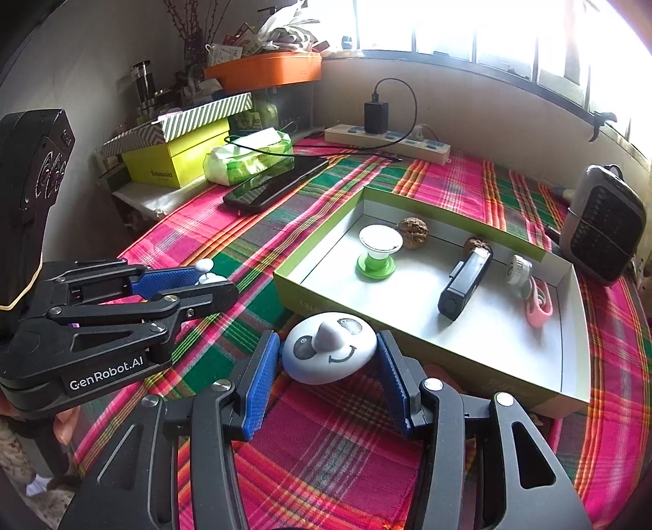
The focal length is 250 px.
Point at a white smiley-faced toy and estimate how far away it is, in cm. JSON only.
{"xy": [324, 348], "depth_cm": 10.2}
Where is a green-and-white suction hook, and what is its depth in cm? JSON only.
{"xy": [381, 240], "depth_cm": 18.7}
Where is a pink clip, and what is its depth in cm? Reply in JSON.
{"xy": [537, 312], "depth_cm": 14.8}
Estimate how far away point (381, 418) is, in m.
0.13
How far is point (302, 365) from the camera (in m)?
0.10
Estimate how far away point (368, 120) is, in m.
0.42
